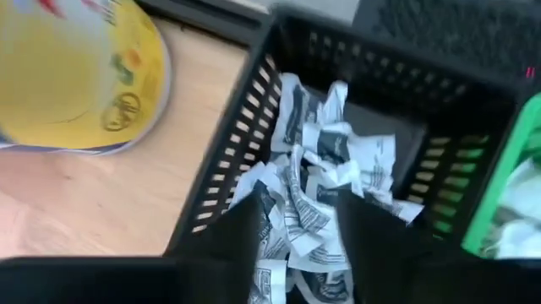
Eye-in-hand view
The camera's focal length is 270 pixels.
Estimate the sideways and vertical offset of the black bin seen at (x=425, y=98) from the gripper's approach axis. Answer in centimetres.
The sideways and vertical offset from the gripper's axis to the black bin seen at (x=425, y=98) is 6.4 cm to the right and 3.4 cm up.

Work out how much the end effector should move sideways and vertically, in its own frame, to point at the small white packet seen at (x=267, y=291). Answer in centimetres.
The in-plane displacement from the gripper axis to the small white packet seen at (x=267, y=291) amounts to 1.3 cm to the left and 5.5 cm down.

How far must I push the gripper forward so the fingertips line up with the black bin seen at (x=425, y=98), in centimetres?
The remaining forward travel before the fingers are even with the black bin seen at (x=425, y=98) is 3.8 cm.

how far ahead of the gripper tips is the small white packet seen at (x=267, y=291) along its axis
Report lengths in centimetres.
The forward offset of the small white packet seen at (x=267, y=291) from the gripper's fingertips along the approach axis is 0.5 cm.

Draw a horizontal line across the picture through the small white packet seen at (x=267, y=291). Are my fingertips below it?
No.

